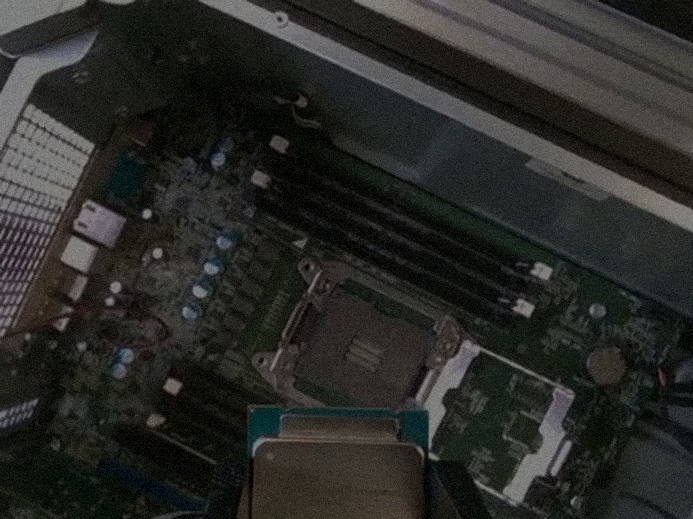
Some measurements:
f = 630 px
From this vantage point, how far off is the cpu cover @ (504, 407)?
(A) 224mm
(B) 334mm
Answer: (B) 334mm
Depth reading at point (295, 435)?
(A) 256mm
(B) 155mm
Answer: (B) 155mm
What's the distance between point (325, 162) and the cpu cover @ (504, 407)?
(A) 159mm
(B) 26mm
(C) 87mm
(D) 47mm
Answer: (A) 159mm
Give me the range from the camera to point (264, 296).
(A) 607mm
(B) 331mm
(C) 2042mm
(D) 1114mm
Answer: (B) 331mm
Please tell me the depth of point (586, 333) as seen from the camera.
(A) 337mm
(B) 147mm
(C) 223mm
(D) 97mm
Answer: (A) 337mm
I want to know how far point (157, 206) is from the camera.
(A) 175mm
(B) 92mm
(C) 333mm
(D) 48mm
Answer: (C) 333mm
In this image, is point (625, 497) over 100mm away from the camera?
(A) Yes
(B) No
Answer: (A) Yes
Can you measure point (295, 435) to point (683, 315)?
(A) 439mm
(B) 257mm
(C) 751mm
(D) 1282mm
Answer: (B) 257mm
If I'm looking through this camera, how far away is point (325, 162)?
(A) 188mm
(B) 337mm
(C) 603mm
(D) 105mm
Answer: (B) 337mm
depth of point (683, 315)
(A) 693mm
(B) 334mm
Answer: (B) 334mm
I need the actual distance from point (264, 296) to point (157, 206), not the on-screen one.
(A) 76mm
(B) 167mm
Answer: (A) 76mm
